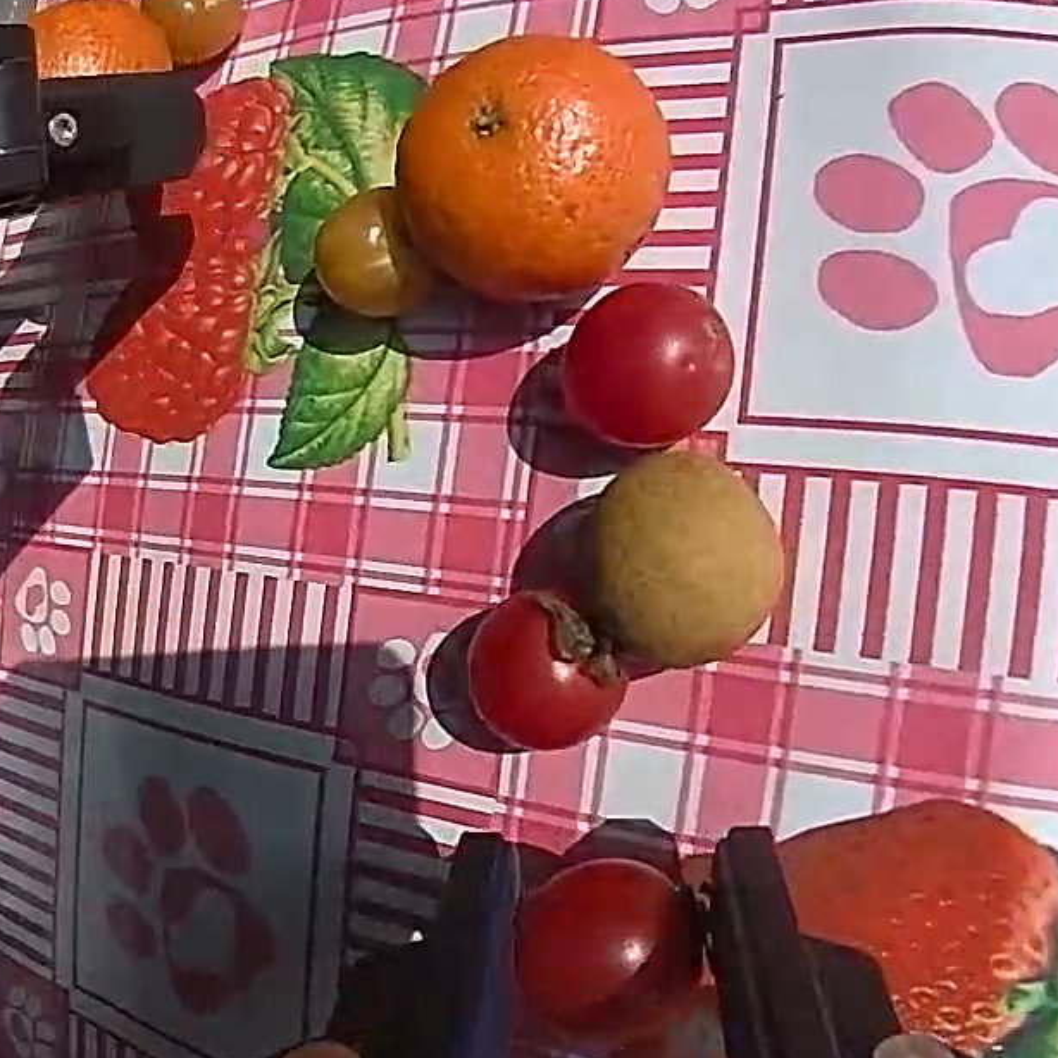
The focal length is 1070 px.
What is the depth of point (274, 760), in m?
0.175
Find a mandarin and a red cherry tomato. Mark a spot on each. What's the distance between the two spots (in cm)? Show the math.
Mandarin: at (533, 166), depth ~ 12.8 cm
Red cherry tomato: at (648, 359), depth ~ 13.4 cm
Offset in the image plane ~ 2.9 cm
Depth offset = 13.4 - 12.8 = 0.6 cm
Total distance = sqrt(offset in the image plane**2 + depth offset**2) = sqrt(2.9**2 + 0.6**2) = 3.0 cm
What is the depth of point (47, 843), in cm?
20.0
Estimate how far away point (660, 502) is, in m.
0.128
